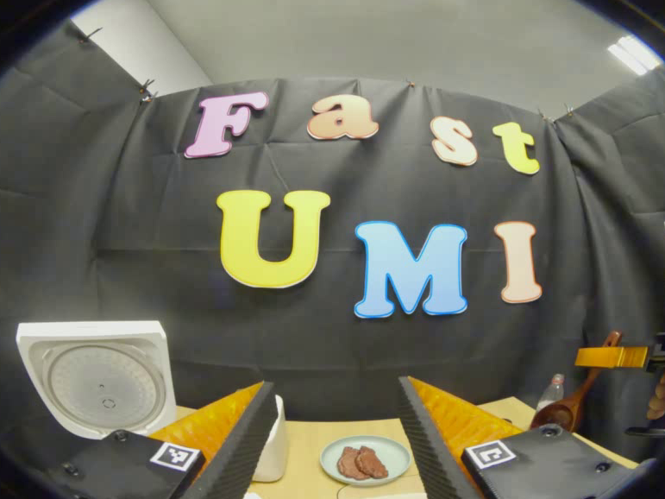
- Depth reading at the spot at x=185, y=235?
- 82.1 cm
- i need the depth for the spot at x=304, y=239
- 82.5 cm
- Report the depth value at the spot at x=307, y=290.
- 80.2 cm
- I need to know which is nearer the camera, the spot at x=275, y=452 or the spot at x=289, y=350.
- the spot at x=275, y=452
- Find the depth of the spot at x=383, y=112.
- 89.5 cm
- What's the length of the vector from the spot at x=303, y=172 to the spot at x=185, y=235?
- 45.7 cm
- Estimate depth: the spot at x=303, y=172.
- 87.1 cm
